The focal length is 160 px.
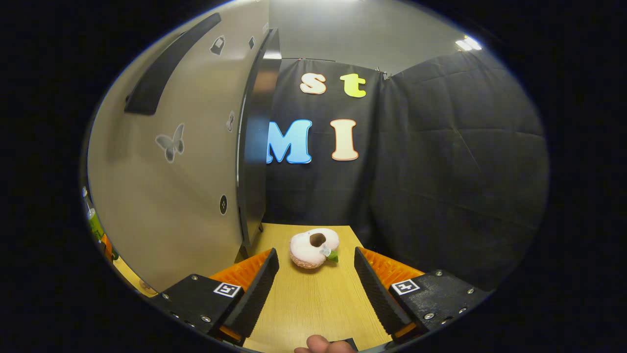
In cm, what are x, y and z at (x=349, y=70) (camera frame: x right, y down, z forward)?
(24.9, -85.5, 79.6)

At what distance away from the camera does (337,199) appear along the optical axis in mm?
788

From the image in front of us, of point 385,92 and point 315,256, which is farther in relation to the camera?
point 385,92

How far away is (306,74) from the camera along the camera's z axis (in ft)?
2.55

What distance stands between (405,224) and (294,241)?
0.53 m

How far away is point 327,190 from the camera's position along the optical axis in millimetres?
784

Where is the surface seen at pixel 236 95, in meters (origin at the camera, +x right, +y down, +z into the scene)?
(-0.155, -0.192, 0.240)

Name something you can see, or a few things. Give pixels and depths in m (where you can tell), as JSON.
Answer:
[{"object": "bottle", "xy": [94, 221]}, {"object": "wooden table", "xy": [303, 309]}, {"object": "pink plush toy", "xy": [313, 249], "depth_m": 0.424}]

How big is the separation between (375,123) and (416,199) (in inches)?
20.77

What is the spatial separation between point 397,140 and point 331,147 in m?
0.35

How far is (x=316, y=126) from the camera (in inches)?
30.72

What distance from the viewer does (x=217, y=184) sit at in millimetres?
233

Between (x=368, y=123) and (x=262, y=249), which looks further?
(x=368, y=123)

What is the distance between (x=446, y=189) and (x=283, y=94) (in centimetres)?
97.5

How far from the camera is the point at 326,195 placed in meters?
0.79

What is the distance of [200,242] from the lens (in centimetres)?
16.0

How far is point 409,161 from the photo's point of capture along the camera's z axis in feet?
2.07

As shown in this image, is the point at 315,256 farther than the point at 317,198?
No
